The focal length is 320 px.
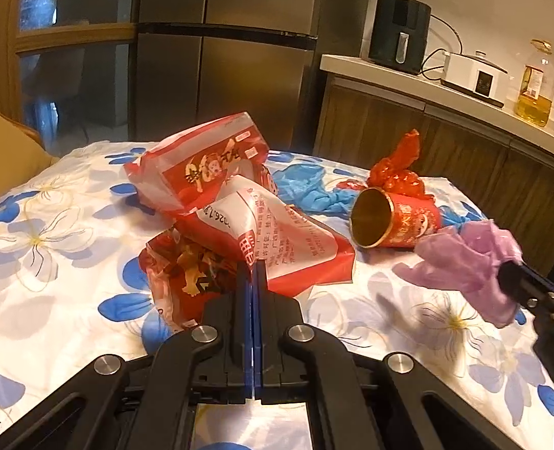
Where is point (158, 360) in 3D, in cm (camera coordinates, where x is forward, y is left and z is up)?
(6.8, 2.8, -3.4)

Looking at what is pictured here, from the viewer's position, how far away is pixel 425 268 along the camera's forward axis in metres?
0.198

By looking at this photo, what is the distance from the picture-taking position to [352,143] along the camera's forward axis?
953 millimetres

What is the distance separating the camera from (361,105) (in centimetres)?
88.2

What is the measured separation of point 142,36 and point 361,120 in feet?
2.828

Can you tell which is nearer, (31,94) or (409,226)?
(409,226)

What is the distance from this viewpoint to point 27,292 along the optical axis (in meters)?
0.175

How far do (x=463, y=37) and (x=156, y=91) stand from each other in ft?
4.298

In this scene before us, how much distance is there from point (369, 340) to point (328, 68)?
83.5 cm

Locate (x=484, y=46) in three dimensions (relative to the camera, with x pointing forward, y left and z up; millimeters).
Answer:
(988, -926, 733)

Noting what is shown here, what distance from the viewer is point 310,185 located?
0.355m

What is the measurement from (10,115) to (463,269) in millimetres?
1141

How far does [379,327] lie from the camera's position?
0.238 m

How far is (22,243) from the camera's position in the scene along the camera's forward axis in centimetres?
21.3

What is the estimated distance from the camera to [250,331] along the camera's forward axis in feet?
0.286

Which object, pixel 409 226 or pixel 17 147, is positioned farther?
pixel 17 147

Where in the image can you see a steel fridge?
(232, 14)

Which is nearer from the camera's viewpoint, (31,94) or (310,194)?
(310,194)

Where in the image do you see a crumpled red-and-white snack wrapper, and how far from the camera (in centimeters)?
[289,239], 13.2 centimeters

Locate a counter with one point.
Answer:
(457, 100)
